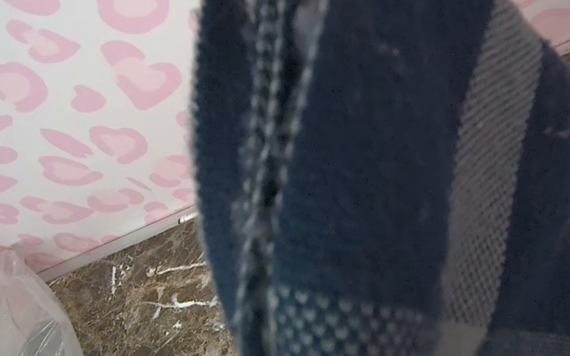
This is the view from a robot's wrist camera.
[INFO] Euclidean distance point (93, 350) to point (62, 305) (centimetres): 11.1
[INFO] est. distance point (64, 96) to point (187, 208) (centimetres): 21.0
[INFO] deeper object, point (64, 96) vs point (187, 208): point (187, 208)
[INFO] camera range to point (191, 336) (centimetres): 50.2
